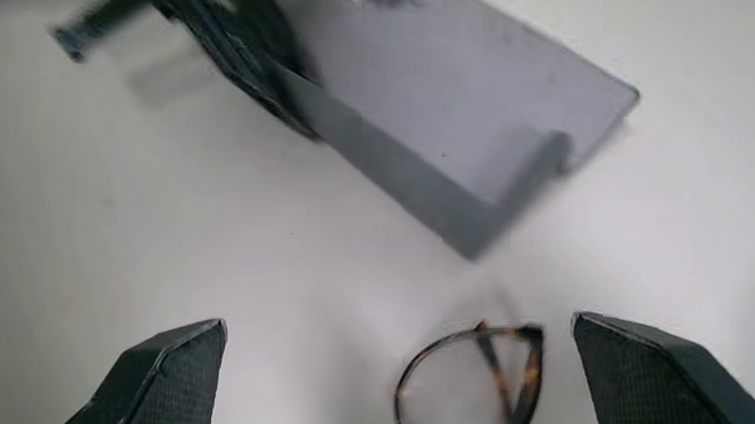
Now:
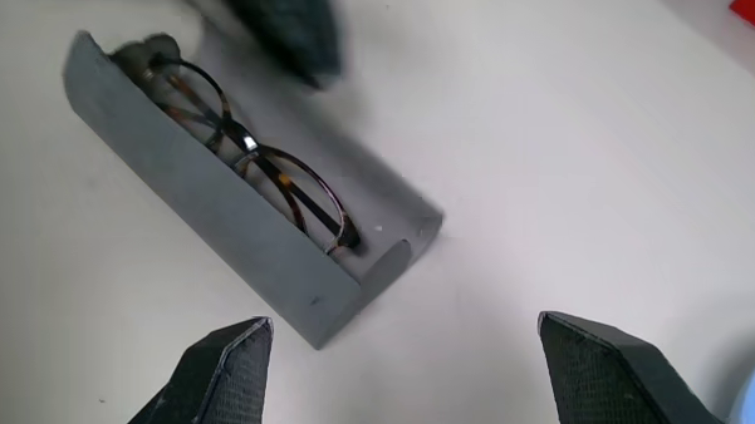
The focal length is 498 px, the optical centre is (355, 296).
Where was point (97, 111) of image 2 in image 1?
moved
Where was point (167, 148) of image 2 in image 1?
moved
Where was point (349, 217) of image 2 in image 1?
moved
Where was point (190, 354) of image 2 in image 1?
on the gripper
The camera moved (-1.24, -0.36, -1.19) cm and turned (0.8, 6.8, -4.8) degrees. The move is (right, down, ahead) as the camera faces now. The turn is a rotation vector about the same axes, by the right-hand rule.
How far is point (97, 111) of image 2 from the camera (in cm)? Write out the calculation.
Same point in image 1: it moved, so can't triangulate
Depth by eye ~ 19.4 cm
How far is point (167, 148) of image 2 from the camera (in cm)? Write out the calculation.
Same point in image 1: it moved, so can't triangulate
Depth by eye ~ 18.3 cm
